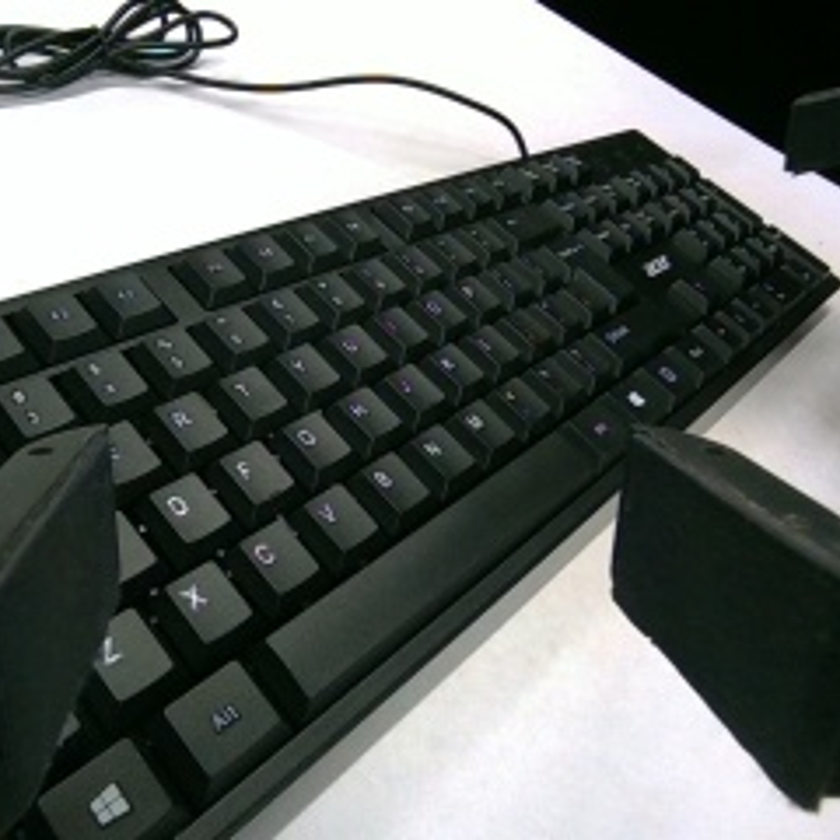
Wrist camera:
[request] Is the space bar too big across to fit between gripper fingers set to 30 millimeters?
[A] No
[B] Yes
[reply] A
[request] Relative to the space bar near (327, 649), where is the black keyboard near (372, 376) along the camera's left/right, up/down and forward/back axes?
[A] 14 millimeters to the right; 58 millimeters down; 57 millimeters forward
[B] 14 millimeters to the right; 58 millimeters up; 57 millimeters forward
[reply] B
